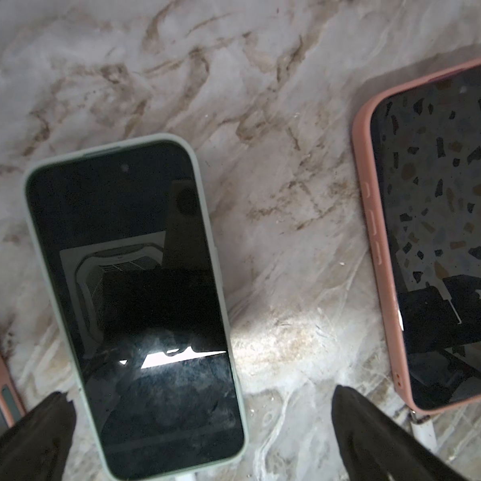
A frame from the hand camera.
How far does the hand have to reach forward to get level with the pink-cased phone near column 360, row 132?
Approx. 2.4 inches.

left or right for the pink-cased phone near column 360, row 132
Right.

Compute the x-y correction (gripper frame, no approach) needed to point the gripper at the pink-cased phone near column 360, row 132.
Right: 2.6 inches, up: 3.1 inches.

